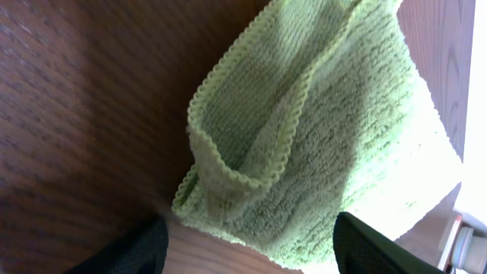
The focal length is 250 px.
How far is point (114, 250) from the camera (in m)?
0.066
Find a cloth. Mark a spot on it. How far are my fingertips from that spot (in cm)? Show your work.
Where the fingertips would meet: pixel (243, 225), depth ~ 9.5 cm
Cloth: pixel (318, 139), depth ~ 9.0 cm
Forward = object depth - fingertip depth = 9.0 - 9.5 = -0.5 cm
Right of the fingertips ~ 2.8 cm
Down from the fingertips ~ -3.3 cm
Straight-line distance = sqrt(forward**2 + right**2 + down**2) = sqrt((-0.5)**2 + 2.8**2 + (-3.3)**2) = 4.4 cm
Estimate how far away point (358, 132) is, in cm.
9.6
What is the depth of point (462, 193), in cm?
82.9
